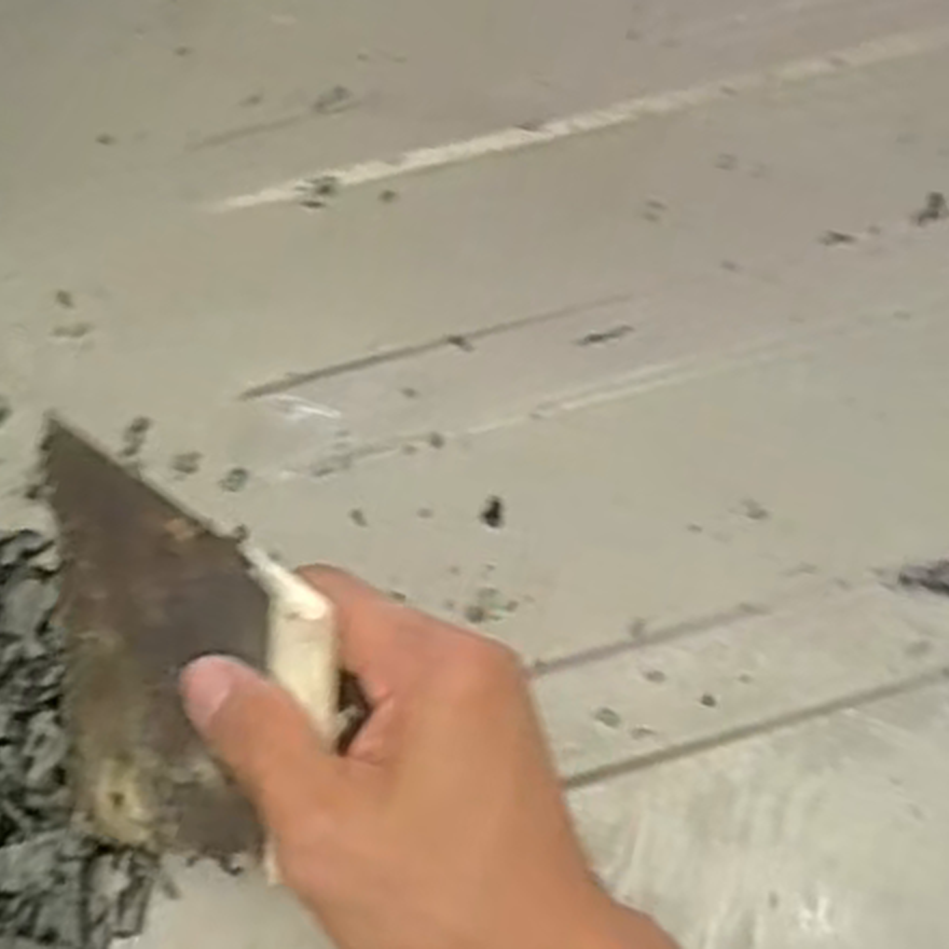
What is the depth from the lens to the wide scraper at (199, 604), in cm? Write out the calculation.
Edges: (49, 416), (273, 876)
Actual span parallel to the image plane ≈ 14.3 cm
Apparent span = √((273 − 49)² + (876 − 416)²) = 512 px
Focal length ≈ 1220 px
Depth = focal length × actual span ÷ apparent span = 1220 × 14.3 ÷ 512 = 34.1 cm
